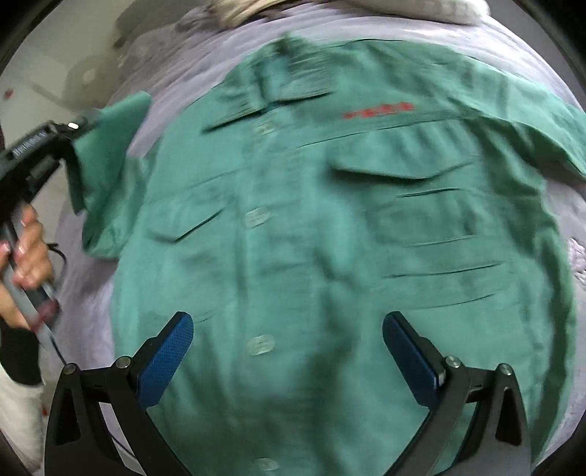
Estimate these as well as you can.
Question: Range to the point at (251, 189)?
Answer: 213mm.

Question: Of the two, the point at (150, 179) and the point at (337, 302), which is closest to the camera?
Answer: I'd say the point at (337, 302).

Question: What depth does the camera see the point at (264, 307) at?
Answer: About 169mm.

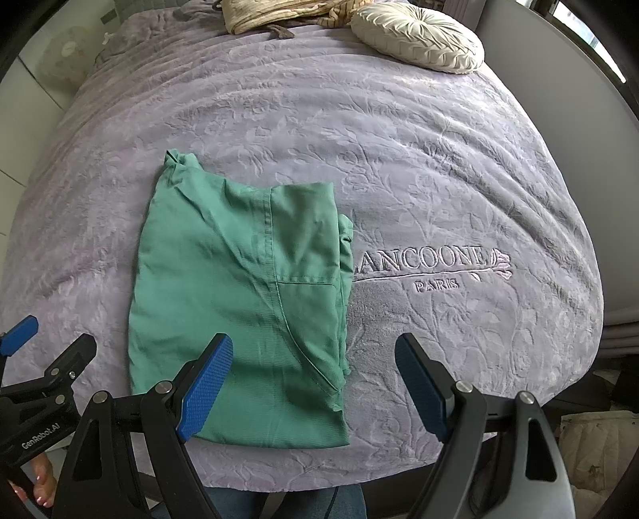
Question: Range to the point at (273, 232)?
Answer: 225mm.

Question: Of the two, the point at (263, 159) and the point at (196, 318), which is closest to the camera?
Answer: I'd say the point at (196, 318).

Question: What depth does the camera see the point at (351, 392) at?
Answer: About 207mm.

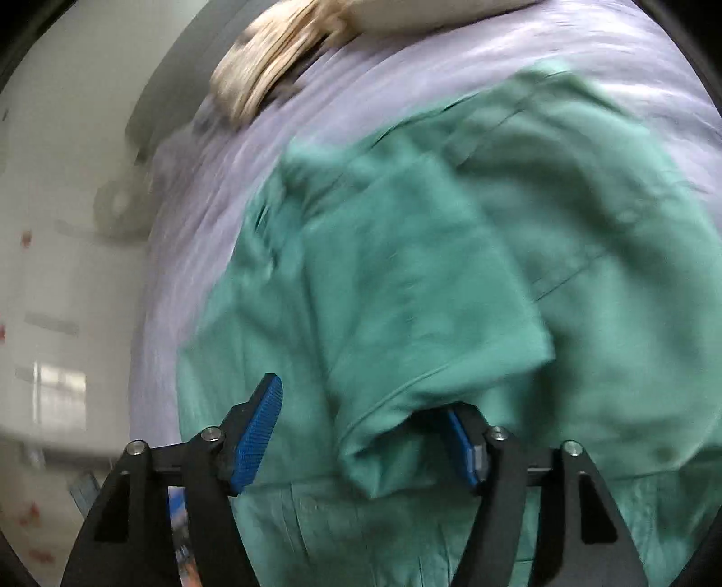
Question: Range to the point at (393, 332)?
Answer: 102mm.

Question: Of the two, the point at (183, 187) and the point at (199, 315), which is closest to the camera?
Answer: I'd say the point at (199, 315).

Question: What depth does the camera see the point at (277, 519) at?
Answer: About 169mm.

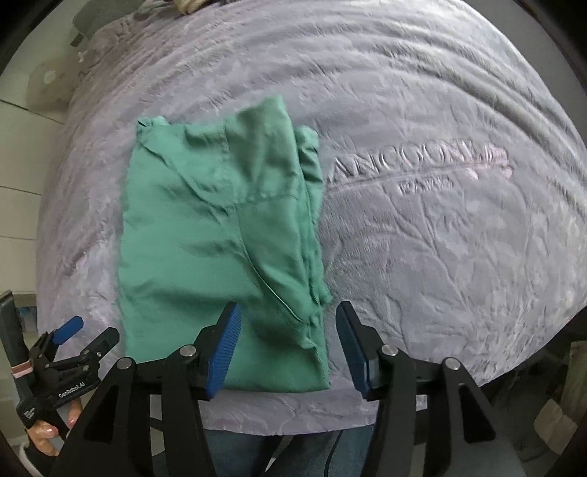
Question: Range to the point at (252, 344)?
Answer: 153mm.

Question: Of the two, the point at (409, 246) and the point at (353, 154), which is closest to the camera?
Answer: I'd say the point at (409, 246).

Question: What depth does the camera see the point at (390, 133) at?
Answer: About 178mm.

